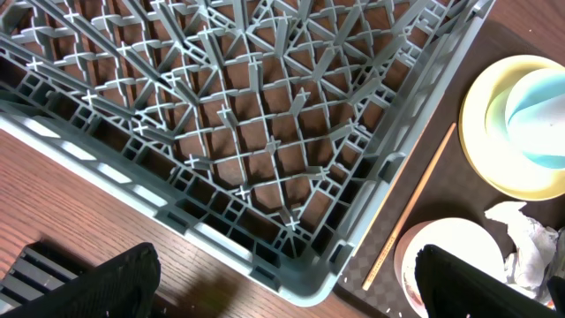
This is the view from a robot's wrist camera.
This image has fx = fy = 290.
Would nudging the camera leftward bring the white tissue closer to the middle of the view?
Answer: No.
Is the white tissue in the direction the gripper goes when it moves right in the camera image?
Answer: Yes.
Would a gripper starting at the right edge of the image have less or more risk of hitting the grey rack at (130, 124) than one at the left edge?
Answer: Less.
